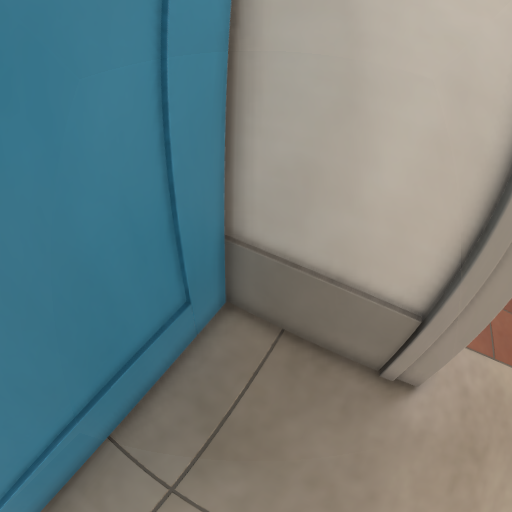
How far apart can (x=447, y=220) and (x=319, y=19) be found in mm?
242

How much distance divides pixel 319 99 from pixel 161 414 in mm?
451

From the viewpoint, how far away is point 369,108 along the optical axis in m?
0.207

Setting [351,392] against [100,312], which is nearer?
[100,312]

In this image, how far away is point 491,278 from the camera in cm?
20.9

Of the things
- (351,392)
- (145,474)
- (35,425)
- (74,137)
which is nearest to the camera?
(74,137)

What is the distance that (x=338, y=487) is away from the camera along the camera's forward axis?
247mm

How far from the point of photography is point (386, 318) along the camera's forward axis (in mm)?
322

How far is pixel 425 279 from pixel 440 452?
1.007 feet

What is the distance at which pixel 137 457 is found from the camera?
0.859ft

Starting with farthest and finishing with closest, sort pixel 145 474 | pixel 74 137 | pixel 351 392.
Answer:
1. pixel 351 392
2. pixel 145 474
3. pixel 74 137

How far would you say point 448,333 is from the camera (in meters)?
0.276

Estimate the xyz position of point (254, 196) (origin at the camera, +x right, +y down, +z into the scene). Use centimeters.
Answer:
(-0.2, -7.9, 33.9)

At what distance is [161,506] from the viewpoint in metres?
0.213

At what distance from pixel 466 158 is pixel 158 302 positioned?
0.383m

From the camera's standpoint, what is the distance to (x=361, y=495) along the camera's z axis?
23.3 centimetres

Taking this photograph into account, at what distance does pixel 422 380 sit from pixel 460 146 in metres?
0.368

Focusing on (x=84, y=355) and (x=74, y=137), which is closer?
(x=74, y=137)

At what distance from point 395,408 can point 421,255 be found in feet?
0.871

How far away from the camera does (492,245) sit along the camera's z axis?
0.187m

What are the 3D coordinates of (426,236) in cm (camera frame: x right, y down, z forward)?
(18.8, -2.2, 24.6)

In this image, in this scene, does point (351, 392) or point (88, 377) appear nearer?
point (88, 377)

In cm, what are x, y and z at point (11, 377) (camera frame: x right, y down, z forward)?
(-21.2, 10.5, 13.7)
